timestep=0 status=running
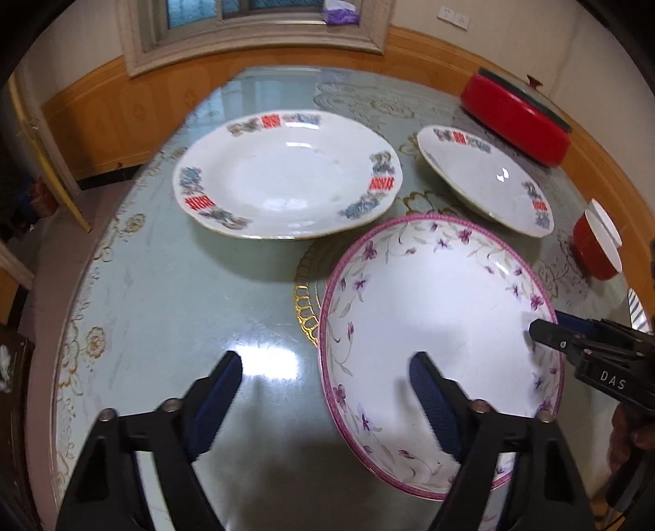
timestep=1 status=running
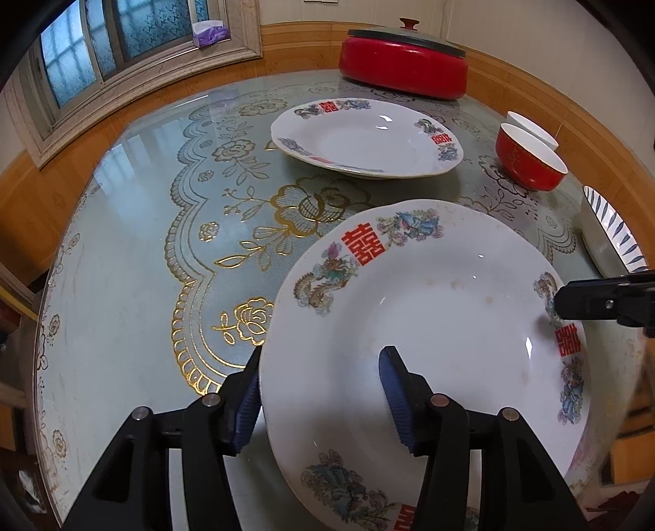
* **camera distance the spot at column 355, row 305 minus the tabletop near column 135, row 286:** -3.6 centimetres
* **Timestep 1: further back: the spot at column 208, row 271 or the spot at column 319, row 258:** The spot at column 208, row 271
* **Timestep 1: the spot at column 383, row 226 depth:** 13.6 centimetres
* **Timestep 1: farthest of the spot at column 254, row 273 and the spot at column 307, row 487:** The spot at column 254, row 273
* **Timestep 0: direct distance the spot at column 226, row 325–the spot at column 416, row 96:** 59.3 centimetres
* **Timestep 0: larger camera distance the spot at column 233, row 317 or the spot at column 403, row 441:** The spot at column 233, row 317
